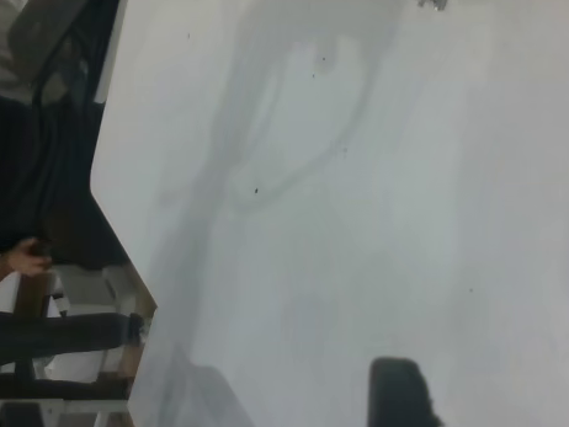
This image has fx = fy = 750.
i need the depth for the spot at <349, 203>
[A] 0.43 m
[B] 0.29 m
A

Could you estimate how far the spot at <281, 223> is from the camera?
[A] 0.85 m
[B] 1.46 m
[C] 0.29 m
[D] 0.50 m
D

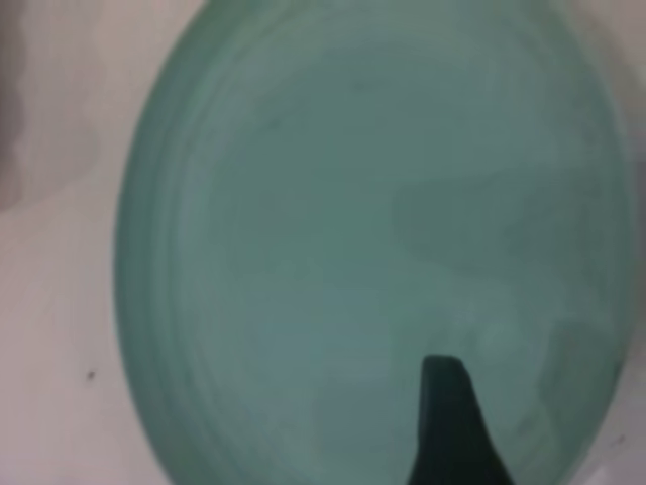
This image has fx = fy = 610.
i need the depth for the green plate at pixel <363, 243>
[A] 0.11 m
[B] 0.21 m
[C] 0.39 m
B

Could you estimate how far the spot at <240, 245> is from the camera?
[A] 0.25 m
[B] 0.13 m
A

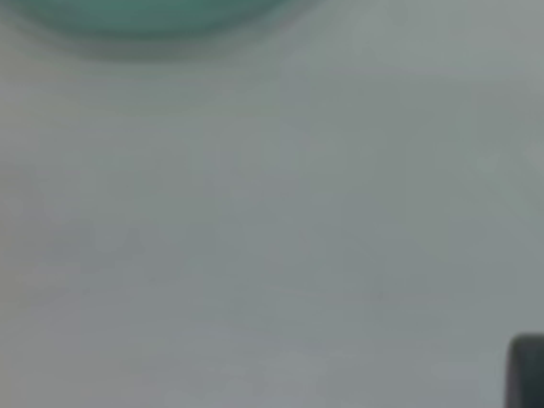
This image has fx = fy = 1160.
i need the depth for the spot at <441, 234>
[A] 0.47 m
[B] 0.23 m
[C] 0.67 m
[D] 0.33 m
A

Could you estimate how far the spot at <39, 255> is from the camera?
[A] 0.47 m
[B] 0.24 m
A

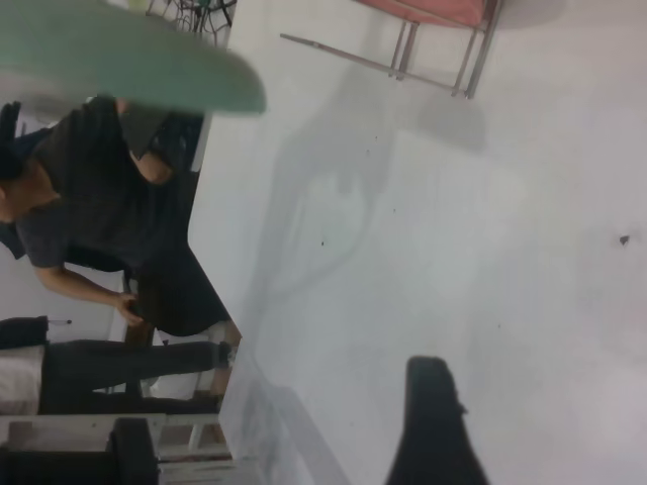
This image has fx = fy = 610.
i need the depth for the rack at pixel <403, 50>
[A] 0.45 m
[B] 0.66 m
A

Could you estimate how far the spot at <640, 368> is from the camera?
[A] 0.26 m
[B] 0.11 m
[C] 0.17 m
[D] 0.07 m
A

